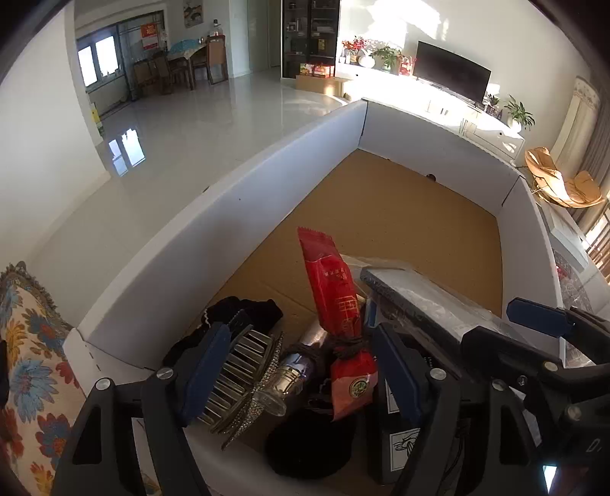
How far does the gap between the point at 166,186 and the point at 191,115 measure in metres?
1.47

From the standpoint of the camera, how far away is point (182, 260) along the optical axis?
14.9 centimetres

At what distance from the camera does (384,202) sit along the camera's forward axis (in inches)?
11.82

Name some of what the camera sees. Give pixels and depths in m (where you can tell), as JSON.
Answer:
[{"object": "black cloth", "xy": [244, 313]}, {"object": "white-walled cardboard box", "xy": [236, 206], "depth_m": 0.176}, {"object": "small bottle", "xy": [290, 378], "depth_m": 0.124}, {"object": "red snack packet", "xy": [336, 305], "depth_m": 0.119}, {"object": "floral cushion", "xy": [23, 351]}]

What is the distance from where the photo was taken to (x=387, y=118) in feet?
1.08

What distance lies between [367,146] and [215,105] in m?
2.82

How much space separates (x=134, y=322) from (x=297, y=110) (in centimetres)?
252.6

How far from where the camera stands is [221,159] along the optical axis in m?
1.57

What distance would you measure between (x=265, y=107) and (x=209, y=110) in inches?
28.09

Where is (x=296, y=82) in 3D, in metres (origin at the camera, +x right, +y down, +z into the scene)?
(-0.037, -2.337, 2.367)

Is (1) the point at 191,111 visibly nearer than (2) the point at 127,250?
No

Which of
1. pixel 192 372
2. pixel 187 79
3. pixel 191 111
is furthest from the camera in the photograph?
pixel 187 79

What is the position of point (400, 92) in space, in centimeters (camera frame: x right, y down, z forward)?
(115.6, -197.7, 197.4)

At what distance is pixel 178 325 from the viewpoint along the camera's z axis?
174mm

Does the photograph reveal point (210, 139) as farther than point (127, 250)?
Yes

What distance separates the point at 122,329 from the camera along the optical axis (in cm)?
11.5

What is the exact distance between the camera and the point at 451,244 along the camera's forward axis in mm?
264

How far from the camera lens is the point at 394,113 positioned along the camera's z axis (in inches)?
12.47
